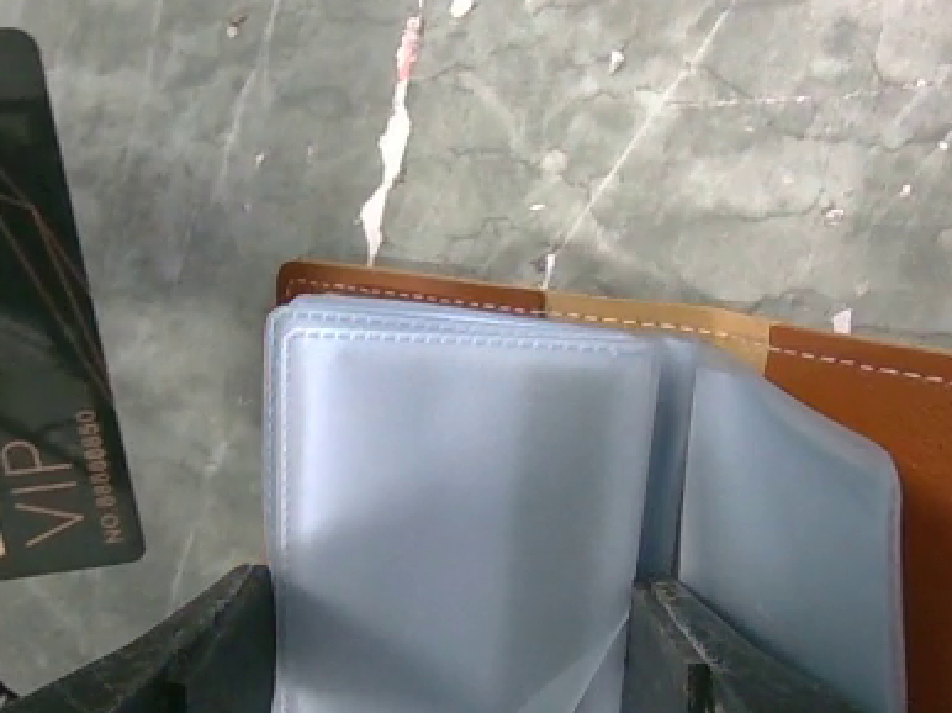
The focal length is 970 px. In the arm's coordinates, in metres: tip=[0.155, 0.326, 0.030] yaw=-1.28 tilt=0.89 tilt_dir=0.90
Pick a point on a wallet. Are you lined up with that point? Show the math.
Wallet: at (482, 469)
Where the gripper would land if it went straight down: (476, 583)
Gap right in the picture ≈ 0.005 m
Gap up in the picture ≈ 0.019 m
Picture right, in the arm's axes = (cos(yaw), sin(yaw)) = (cos(-1.28), sin(-1.28)) = (0.287, -0.958)
Picture up, in the arm's axes = (-sin(yaw), cos(yaw)) = (0.958, 0.287)
Move = gap right × picture right + gap up × picture up = 0.005 × (0.287, -0.958) + 0.019 × (0.958, 0.287) = (0.020, 0.001) m
Target = tip + move = (0.155, 0.326) + (0.020, 0.001) = (0.175, 0.327) m
Length of the move = √(0.020² + 0.001²) = 0.02002 m
Lined up (within 0.02 m)? 0.02002 ≥ 0.02, so no
